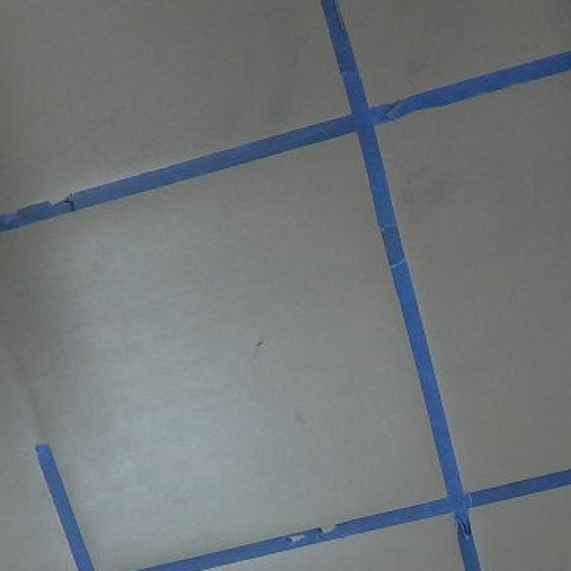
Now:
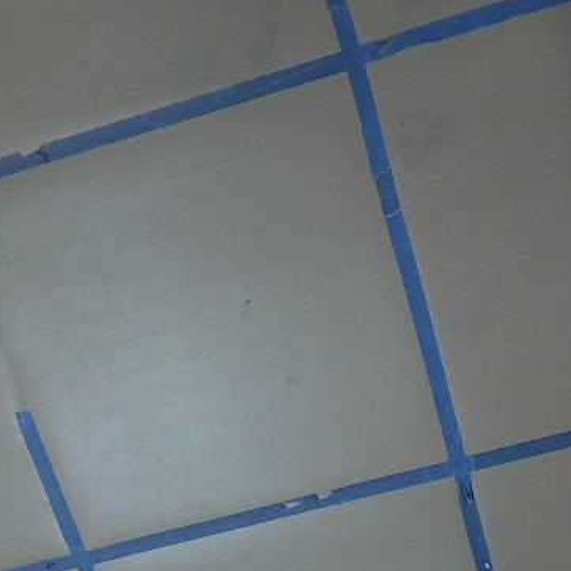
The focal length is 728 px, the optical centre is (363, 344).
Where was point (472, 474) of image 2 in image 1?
[470, 510]
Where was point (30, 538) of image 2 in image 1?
[45, 566]
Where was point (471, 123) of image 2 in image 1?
[471, 181]
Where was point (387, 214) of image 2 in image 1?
[392, 264]
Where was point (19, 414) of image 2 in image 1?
[38, 447]
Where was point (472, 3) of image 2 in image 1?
[474, 72]
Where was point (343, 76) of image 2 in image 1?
[353, 136]
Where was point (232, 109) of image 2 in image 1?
[248, 165]
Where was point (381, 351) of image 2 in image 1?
[384, 392]
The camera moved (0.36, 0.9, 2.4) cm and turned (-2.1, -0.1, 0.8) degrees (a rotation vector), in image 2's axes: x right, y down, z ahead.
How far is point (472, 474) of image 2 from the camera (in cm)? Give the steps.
Match in image 1: (470, 510)
Lens distortion: small
Corrected for the turn = (470, 510) rotated by (2.1, 0.1, -0.8) degrees = (473, 481)
Parallax in y = 481 - 474 = 7 px, too small to triangulate
Depth ≈ 43.9 cm
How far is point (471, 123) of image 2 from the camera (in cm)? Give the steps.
Match in image 1: (471, 181)
Lens distortion: small
Corrected for the turn = (471, 181) rotated by (2.1, 0.1, -0.8) degrees = (471, 151)
Parallax in y = 151 - 123 = 28 px
Pixels from centre = 151 - 344 = -193 px
Depth = (focal length * move down - pixels from centre * move ahead) / parallax = (728 * 0.9 - (-193) * 2.4) / 28 = (655.2 - (-463.2)) / 28 = 1118.4 / 28 = 39.9 cm
